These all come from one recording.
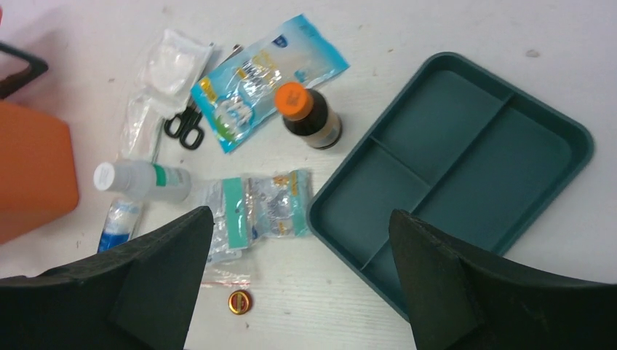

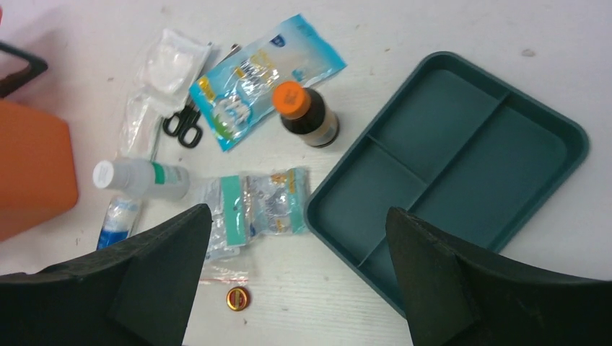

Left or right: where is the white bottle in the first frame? left
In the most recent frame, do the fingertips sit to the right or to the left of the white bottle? right
